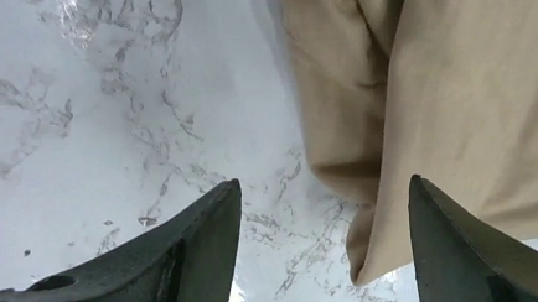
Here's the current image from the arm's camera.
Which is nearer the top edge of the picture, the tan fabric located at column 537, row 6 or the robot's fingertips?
the tan fabric located at column 537, row 6
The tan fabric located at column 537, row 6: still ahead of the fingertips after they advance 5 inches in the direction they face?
no
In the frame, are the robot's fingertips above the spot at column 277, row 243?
yes
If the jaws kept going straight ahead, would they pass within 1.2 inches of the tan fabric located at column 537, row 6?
no
